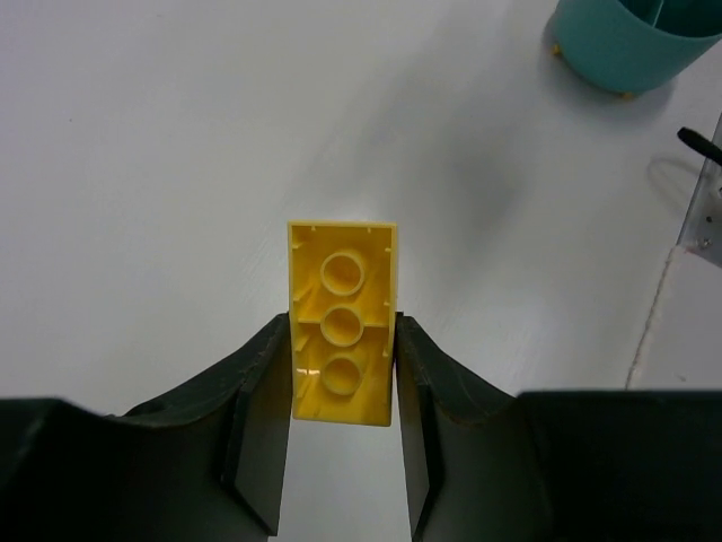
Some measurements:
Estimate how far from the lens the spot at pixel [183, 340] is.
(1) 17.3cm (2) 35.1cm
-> 2
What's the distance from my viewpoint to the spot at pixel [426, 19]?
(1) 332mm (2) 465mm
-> 2
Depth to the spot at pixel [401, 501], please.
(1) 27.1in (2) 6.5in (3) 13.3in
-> 3
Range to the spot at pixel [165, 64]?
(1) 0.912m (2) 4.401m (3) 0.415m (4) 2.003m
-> 3
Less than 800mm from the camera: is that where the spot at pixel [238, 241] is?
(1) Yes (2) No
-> 1
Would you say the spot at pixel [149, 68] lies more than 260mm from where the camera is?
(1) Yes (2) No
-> 1
